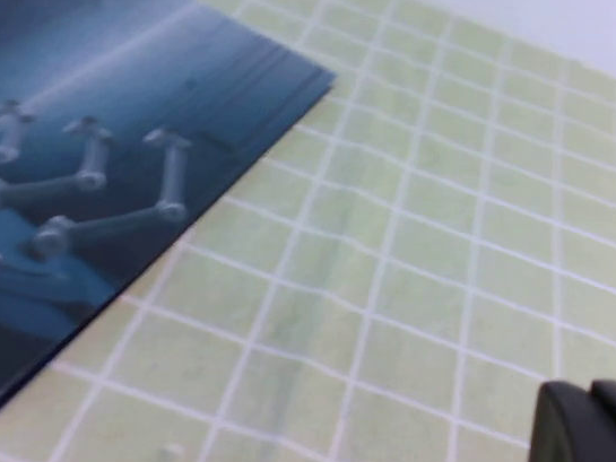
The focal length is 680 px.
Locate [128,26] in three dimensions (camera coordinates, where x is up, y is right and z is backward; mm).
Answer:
(124, -109, -423)

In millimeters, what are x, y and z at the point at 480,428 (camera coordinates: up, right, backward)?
(-86, 75, -297)

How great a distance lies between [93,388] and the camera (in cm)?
26.2

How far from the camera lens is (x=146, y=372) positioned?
273mm

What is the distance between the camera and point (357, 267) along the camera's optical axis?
34.4 centimetres

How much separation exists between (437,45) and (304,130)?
171mm

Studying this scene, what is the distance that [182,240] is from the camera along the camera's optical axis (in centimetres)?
32.5

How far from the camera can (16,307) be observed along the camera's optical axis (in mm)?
272

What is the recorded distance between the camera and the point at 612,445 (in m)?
0.090

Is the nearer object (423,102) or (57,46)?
(57,46)

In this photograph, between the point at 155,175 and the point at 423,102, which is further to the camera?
the point at 423,102

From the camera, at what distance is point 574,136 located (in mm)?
486

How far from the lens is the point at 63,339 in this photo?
270 millimetres

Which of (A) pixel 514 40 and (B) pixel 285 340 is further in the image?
(A) pixel 514 40

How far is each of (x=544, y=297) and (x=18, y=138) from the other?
0.913 feet

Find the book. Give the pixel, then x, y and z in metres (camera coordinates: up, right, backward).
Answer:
(89, 154), at (0.038, -0.107, -0.341)

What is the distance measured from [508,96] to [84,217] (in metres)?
0.323

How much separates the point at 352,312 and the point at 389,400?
0.047 meters
